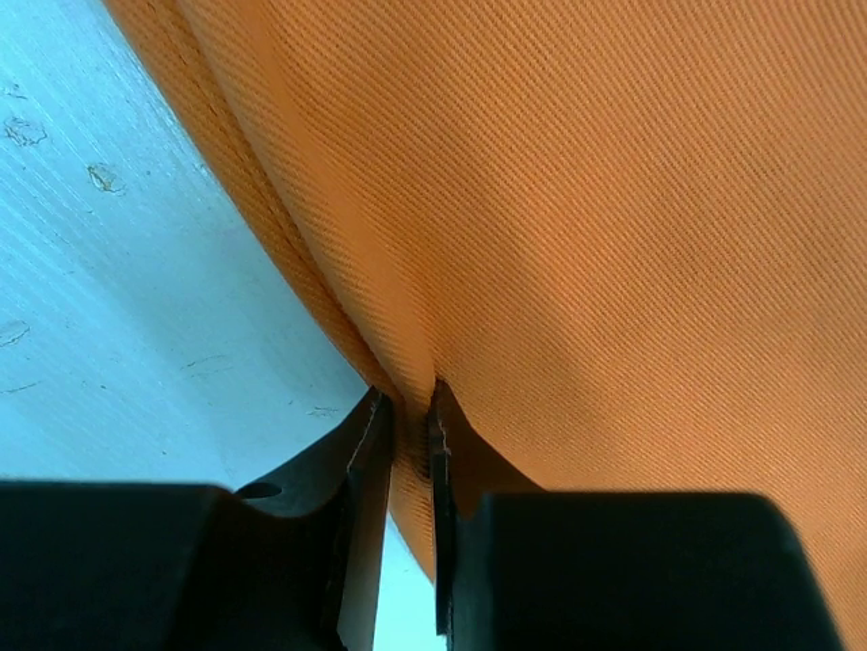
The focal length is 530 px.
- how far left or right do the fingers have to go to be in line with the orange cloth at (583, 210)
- Around 4.1 cm to the right.
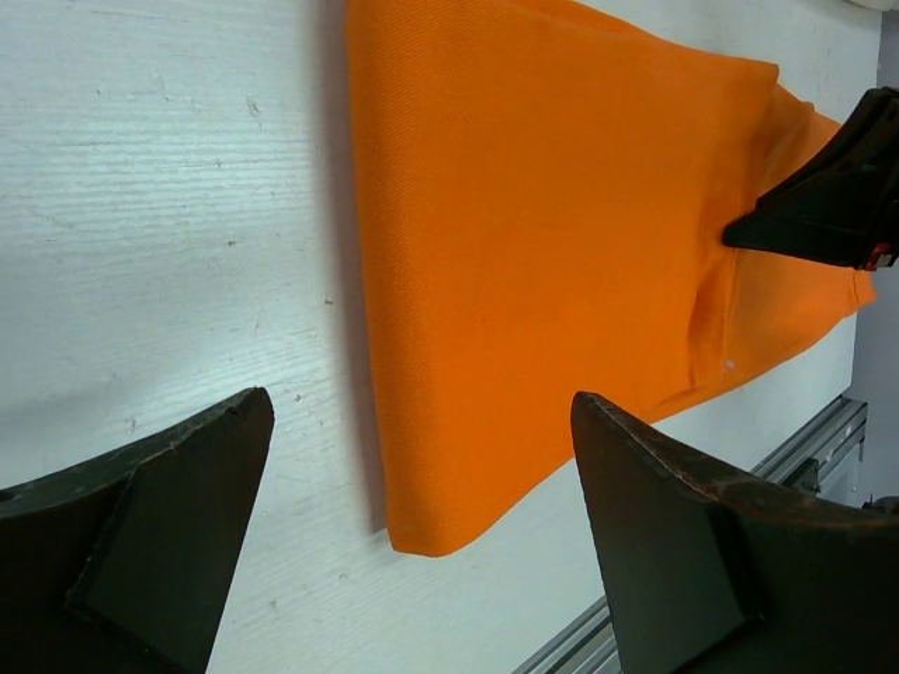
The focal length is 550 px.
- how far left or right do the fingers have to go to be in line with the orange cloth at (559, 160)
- Around 6.7 cm to the right.
